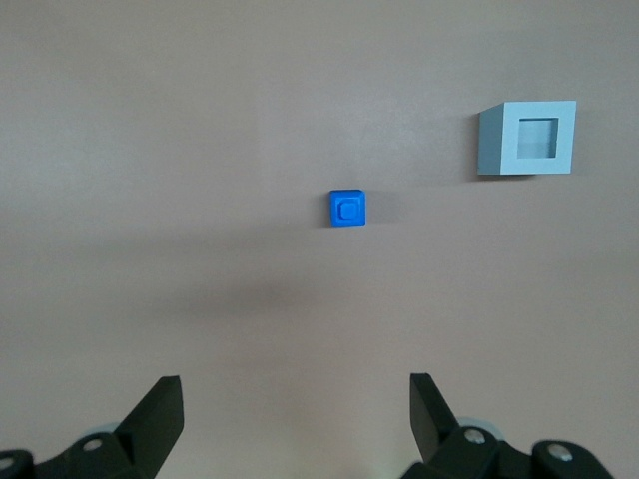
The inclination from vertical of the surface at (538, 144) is 87°.
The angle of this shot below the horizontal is 81°.
